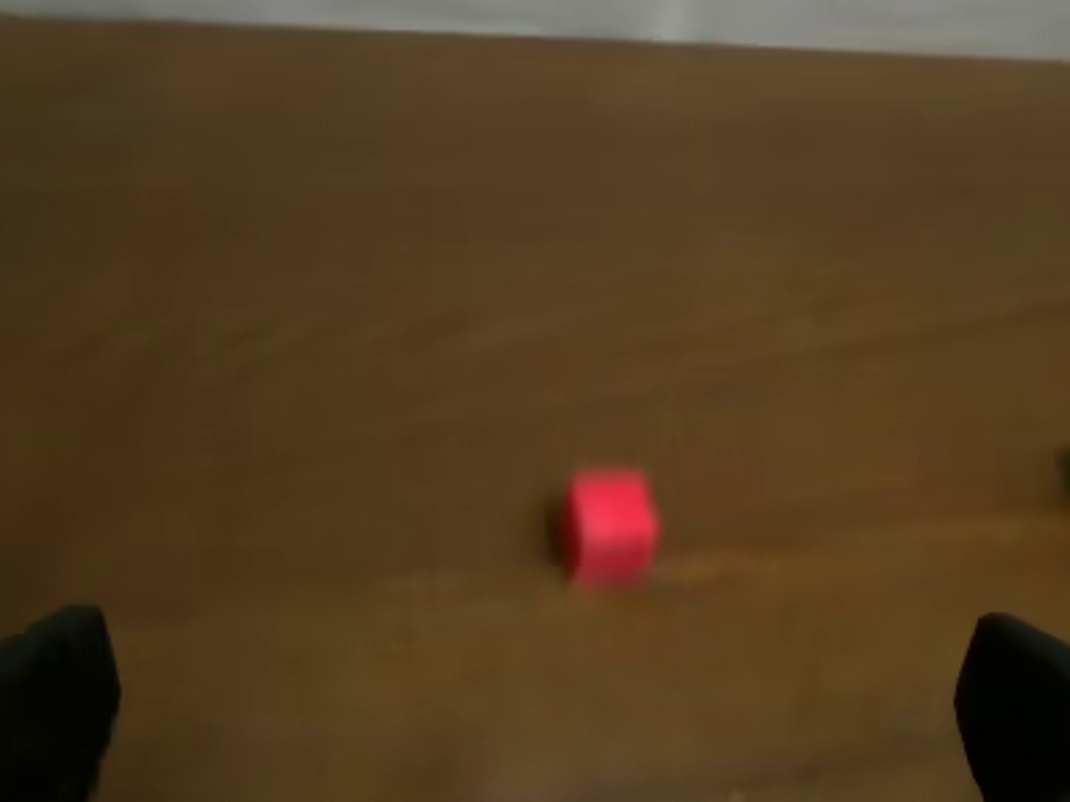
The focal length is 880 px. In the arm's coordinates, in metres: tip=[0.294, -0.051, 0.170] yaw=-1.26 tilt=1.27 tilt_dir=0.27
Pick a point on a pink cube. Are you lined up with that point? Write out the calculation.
Pink cube: pixel (608, 526)
Going straight down, the gripper lands: below the picture
Offset right in the picture ≈ 0.045 m
Offset up in the picture ≈ 0.126 m
Picture right, in the arm's axes = (cos(yaw), sin(yaw)) = (cos(-1.26), sin(-1.26)) = (0.306, -0.952)
Picture up, in the arm's axes = (-sin(yaw), cos(yaw)) = (0.952, 0.306)
Move = offset right × picture right + offset up × picture up = 0.045 × (0.306, -0.952) + 0.126 × (0.952, 0.306) = (0.134, -0.004) m
Goal = tip + move = (0.294, -0.051) + (0.134, -0.004) = (0.428, -0.055) m
Length of the move = √(0.134² + (-0.004)²) = 0.134 m
Lined up (within 0.02 m)? 0.134 ≥ 0.02, so no
